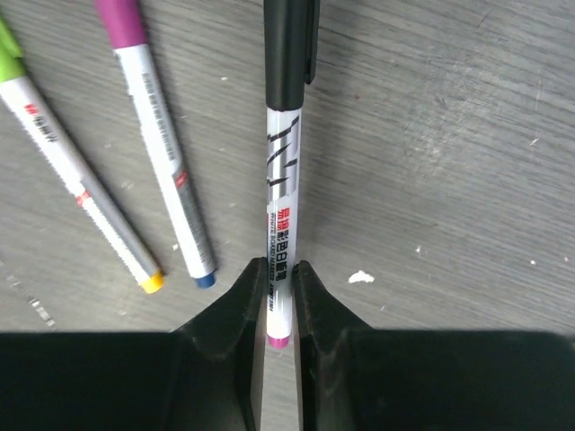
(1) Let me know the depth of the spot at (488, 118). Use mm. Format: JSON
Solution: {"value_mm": 128}
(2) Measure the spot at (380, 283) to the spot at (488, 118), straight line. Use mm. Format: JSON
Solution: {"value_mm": 78}
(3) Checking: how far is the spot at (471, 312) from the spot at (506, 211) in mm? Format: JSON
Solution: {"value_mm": 51}
